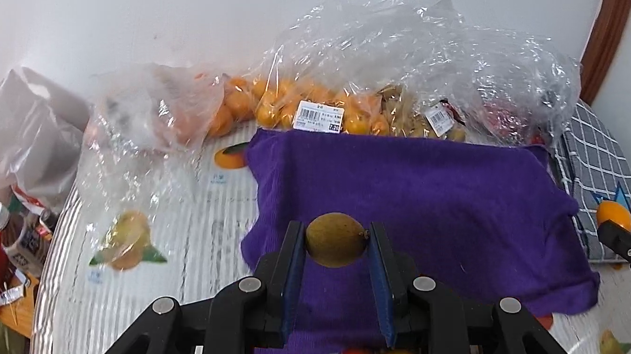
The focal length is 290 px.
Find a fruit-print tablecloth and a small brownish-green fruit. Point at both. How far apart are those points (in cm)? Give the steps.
Fruit-print tablecloth: pixel (153, 230), depth ≈ 23.0 cm
Small brownish-green fruit: pixel (335, 238), depth ≈ 10.8 cm
Offset across the image ≈ 17.9 cm
Depth offset = 23.0 - 10.8 = 12.2 cm
Straight-line distance = √(offset across the image² + depth offset²) = √(17.9² + 12.2²) = 21.7 cm
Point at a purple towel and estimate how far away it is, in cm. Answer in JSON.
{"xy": [410, 202], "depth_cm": 29.2}
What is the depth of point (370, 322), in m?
0.197
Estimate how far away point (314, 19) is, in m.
0.326
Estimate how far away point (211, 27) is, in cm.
34.8
